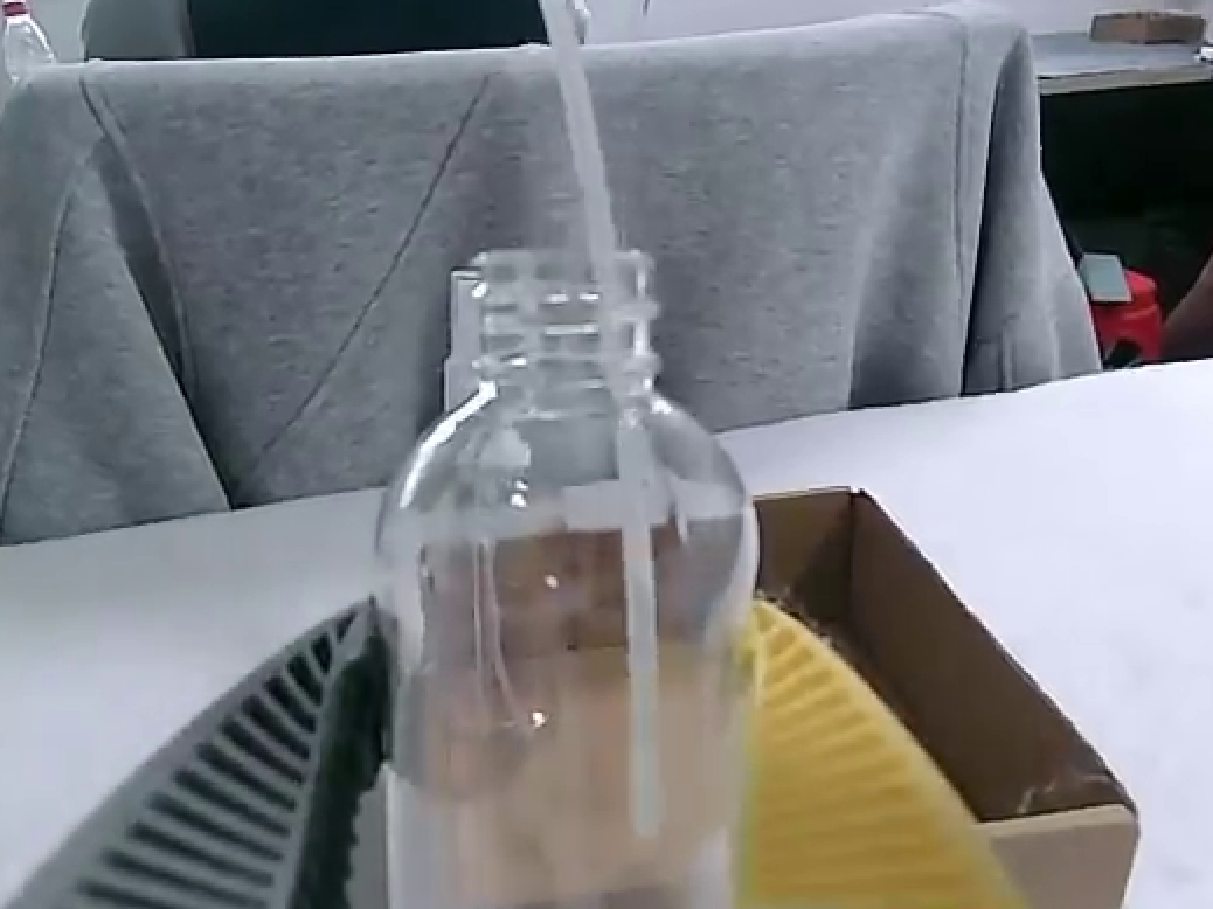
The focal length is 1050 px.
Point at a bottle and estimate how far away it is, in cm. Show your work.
Position in the image: (527, 865)
Opposite edges: (382, 611), (751, 611)
Span in pixels = 751 - 382 = 369 px
Physical span ≈ 4.1 cm
Distance = focal length × physical span / span in pixels = 1050 × 4.1 / 369 = 11.7 cm
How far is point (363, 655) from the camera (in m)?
0.12
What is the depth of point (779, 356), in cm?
53.2
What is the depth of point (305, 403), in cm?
48.5
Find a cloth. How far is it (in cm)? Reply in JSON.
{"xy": [220, 246], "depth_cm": 44.7}
